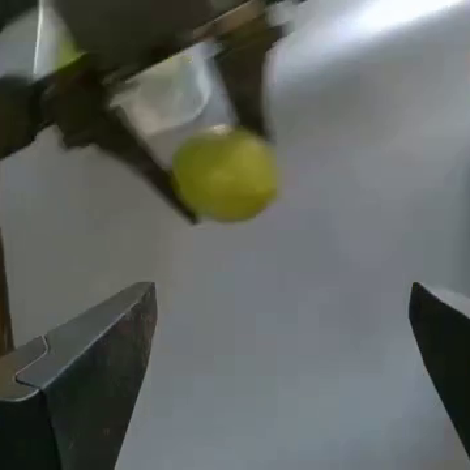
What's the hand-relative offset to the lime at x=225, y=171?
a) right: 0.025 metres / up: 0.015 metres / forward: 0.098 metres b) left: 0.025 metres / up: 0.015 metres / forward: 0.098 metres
b)
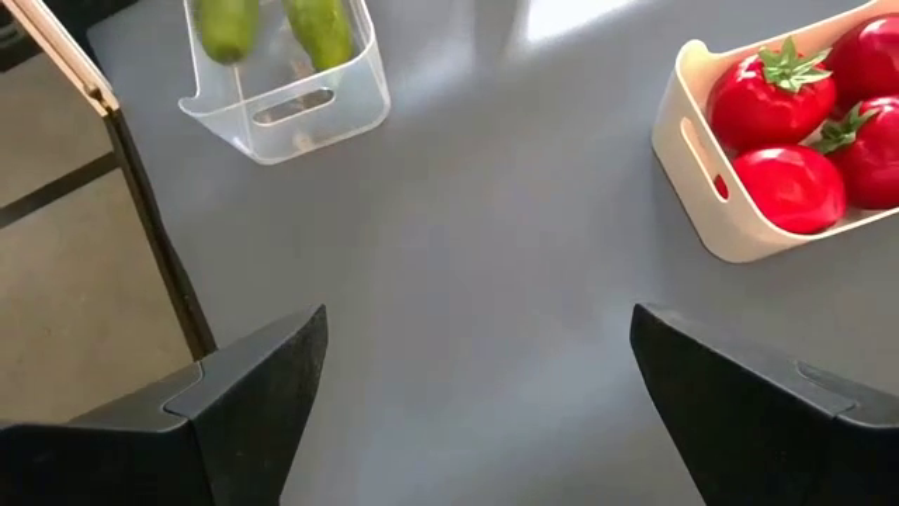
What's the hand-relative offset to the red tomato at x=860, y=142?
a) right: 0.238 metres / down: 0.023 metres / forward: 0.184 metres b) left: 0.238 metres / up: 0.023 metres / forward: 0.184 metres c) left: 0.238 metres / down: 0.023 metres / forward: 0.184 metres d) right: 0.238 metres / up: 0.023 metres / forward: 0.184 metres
d)
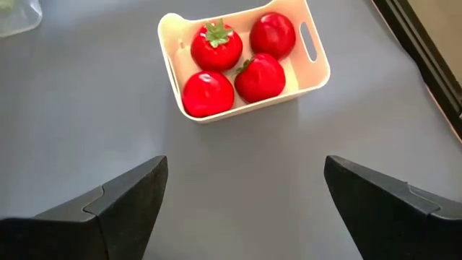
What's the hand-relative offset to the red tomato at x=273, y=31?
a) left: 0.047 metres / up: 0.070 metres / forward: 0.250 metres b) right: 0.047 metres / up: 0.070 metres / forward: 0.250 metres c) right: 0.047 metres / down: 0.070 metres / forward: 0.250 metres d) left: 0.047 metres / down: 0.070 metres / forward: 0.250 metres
b)
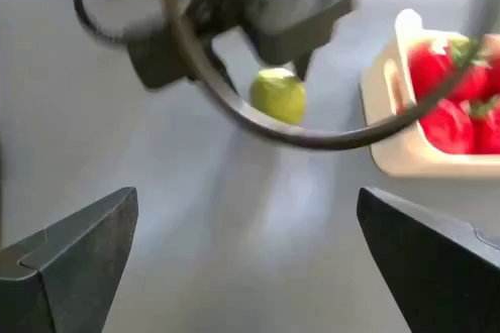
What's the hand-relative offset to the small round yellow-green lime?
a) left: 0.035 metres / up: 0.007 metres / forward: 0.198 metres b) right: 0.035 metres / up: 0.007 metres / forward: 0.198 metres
b)
